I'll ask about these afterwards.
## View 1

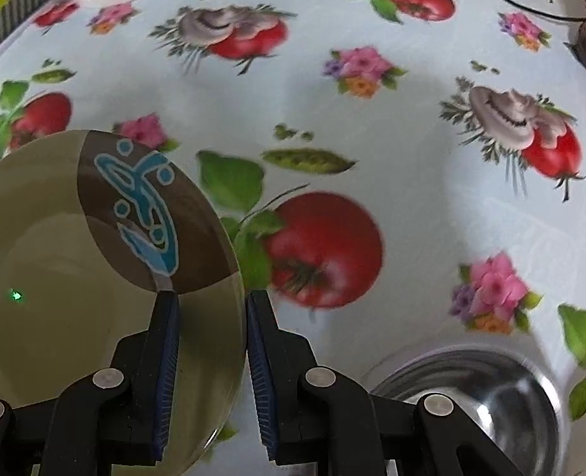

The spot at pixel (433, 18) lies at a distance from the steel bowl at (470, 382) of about 0.28 metres.
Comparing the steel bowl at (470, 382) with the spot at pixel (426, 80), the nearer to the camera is the steel bowl at (470, 382).
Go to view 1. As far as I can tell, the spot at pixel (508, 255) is 0.21 metres from the camera.
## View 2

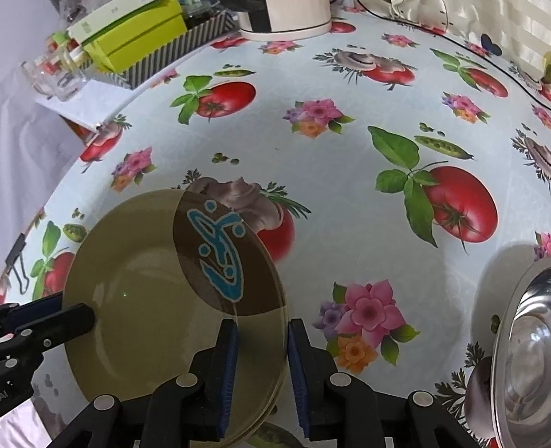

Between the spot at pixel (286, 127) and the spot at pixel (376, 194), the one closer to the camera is the spot at pixel (376, 194).
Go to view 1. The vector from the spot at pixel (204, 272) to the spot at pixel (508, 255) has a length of 0.18 metres.
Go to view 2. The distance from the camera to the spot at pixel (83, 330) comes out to 0.12 metres.
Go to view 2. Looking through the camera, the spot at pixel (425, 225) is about 0.17 metres away.
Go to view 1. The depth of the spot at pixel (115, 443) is 0.06 metres.
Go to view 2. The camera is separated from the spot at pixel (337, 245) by 0.17 metres.
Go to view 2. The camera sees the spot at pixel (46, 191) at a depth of 0.80 metres.
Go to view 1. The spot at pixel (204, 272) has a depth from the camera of 0.12 metres.
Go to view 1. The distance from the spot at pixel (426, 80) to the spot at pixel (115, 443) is 0.28 metres.
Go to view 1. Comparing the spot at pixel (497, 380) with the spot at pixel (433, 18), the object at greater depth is the spot at pixel (433, 18).
